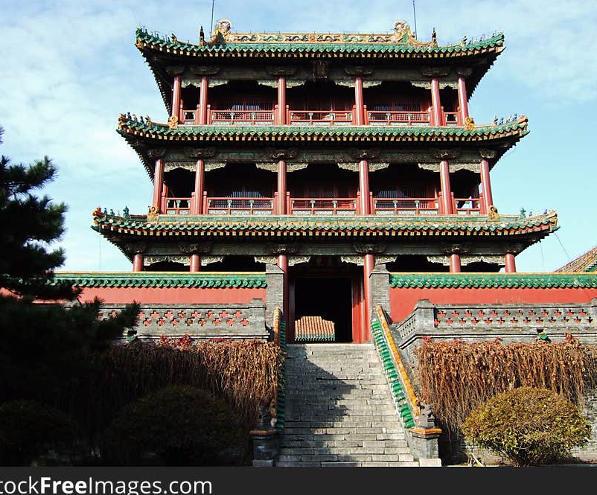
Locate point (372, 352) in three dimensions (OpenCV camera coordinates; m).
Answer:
(1.74, 2.46, 13.27)

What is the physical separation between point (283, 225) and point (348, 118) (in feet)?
19.7

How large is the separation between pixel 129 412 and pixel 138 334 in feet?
11.7

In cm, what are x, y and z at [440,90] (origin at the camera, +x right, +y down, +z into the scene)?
(533, -591, 2127)

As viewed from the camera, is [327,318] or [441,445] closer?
[441,445]

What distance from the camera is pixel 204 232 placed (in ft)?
56.6

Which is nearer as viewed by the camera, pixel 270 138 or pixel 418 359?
pixel 418 359

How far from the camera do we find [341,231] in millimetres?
17224

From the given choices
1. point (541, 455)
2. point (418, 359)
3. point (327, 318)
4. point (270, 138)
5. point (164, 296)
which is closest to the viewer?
point (541, 455)

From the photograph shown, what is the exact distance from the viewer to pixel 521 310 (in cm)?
1168

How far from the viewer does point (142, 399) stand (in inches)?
332

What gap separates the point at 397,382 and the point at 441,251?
26.3 feet

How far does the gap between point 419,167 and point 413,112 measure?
2250mm

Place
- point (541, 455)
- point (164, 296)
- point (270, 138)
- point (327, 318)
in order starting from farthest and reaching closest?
point (327, 318) > point (270, 138) > point (164, 296) > point (541, 455)

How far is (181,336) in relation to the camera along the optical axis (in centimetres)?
1145

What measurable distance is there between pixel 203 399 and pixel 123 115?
13025 millimetres

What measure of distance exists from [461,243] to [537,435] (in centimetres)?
1023

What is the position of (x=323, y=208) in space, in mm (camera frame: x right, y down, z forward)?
(887, -1404, 20149)

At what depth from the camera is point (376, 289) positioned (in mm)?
15141

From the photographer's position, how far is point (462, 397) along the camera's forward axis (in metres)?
10.1

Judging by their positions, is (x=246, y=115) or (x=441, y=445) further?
(x=246, y=115)

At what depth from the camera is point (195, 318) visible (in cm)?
1170

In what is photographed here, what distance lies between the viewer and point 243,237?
17623 millimetres
